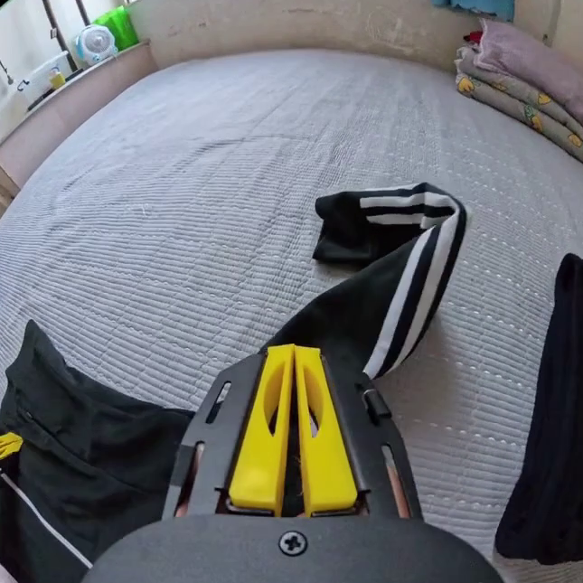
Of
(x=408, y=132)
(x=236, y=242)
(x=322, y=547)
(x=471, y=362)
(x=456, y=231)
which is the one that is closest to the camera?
(x=322, y=547)

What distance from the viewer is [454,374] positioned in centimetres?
20.8

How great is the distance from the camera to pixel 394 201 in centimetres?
23.1

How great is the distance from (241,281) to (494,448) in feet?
1.055

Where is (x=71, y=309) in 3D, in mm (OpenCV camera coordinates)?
(-324, 8, 294)

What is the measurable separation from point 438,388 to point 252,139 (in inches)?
19.34

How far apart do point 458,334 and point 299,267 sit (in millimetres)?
186

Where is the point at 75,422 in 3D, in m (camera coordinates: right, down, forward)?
(-0.253, 0.133, 0.201)

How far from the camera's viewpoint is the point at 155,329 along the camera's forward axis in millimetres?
261

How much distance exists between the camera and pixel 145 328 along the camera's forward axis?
26.4 centimetres

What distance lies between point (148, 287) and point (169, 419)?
6.68 inches

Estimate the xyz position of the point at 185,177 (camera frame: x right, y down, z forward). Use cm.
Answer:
(-17.8, -20.1, 40.1)

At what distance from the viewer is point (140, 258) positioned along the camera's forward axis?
320 mm

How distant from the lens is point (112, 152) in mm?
541

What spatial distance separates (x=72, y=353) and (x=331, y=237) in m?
0.366

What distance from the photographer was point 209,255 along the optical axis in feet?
1.001

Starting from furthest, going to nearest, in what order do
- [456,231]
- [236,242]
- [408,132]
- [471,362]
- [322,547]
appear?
[408,132] → [236,242] → [471,362] → [456,231] → [322,547]

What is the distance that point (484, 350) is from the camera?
0.711 ft

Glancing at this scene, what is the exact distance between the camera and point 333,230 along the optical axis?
0.945 ft

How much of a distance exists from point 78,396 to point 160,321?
0.137 m

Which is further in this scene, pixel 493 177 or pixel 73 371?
pixel 493 177

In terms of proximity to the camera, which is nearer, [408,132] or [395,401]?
[395,401]

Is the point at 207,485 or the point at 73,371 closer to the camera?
the point at 207,485
